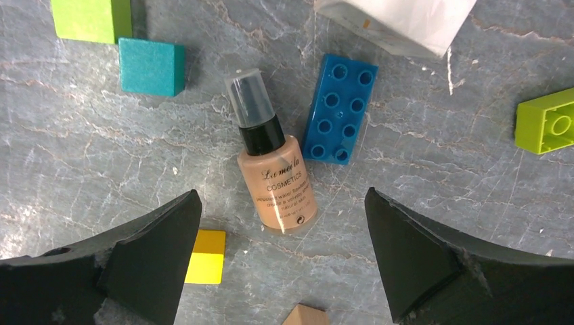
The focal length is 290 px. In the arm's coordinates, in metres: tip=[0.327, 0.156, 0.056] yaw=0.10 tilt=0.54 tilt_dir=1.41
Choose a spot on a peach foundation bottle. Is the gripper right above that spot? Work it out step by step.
Peach foundation bottle: pixel (269, 159)
Where the gripper would land: (279, 186)
Gap right in the picture ≈ -0.005 m
Gap up in the picture ≈ 0.016 m
Picture right, in the arm's axes = (cos(yaw), sin(yaw)) = (cos(0.10), sin(0.10)) = (0.995, 0.100)
Picture up, in the arm's axes = (-sin(yaw), cos(yaw)) = (-0.100, 0.995)
Move = gap right * picture right + gap up * picture up = -0.005 * (0.995, 0.100) + 0.016 * (-0.100, 0.995) = (-0.007, 0.015) m
New position = tip + move = (0.327, 0.156) + (-0.007, 0.015) = (0.320, 0.171) m
Distance to move = sqrt((-0.007)^2 + 0.015^2) = 0.017 m
Lined up (within 0.02 m)? 0.017 < 0.02, so yes
